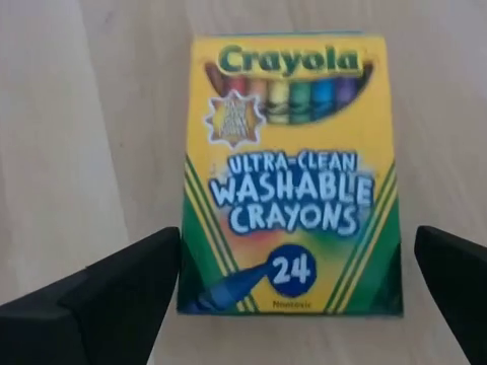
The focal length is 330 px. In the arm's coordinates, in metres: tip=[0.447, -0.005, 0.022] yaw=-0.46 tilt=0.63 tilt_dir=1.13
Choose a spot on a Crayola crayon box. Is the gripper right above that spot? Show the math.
Crayola crayon box: at (288, 173)
Going straight down, the gripper lands at: (300, 242)
Error right in the image ~ -0.004 m
Error up in the image ~ 0.022 m
Image right, in the arm's axes = (cos(yaw), sin(yaw)) = (cos(-0.46), sin(-0.46)) = (0.896, -0.444)
Image up, in the arm's axes = (-sin(yaw), cos(yaw)) = (0.444, 0.896)
Move = error right * image right + error up * image up = -0.004 * (0.896, -0.444) + 0.022 * (0.444, 0.896) = (0.006, 0.021) m
Goal = tip + move = (0.447, -0.005) + (0.006, 0.021) = (0.453, 0.016) m
Distance to move = sqrt(0.006**2 + 0.021**2) = 0.022 m
Lined up (within 0.02 m)? 0.022 >= 0.02, so no
